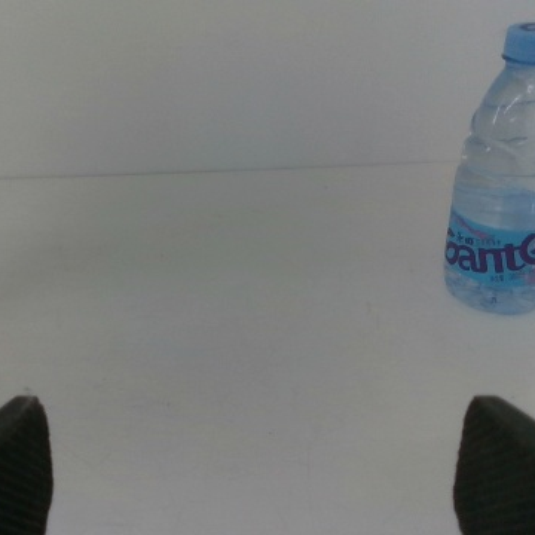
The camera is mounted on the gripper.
Question: Whether the bottle at pixel (x=513, y=183) is to the gripper's right.
Answer: yes

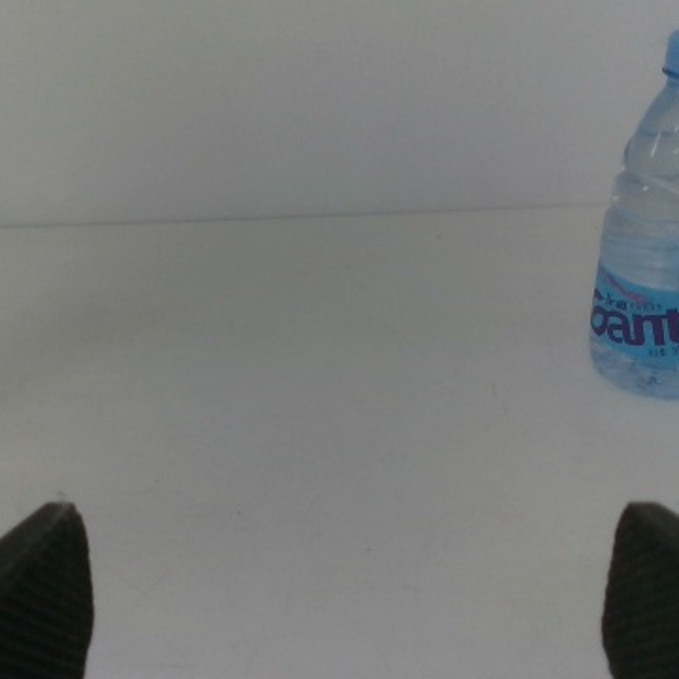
Question: Whether the bottle at pixel (x=678, y=227) is to the gripper's right.
Answer: yes

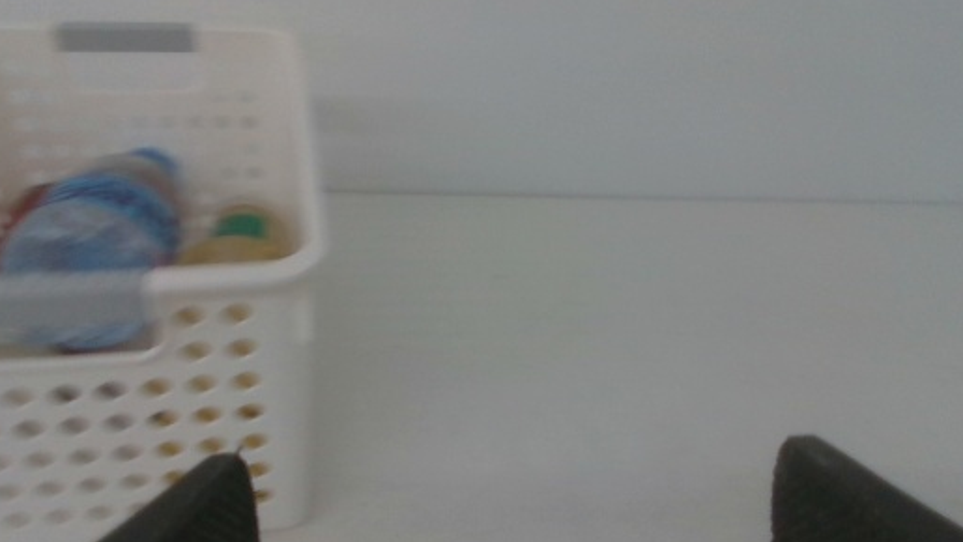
Question: Whether the bottle at pixel (x=100, y=225) is to the gripper's right.
Answer: no

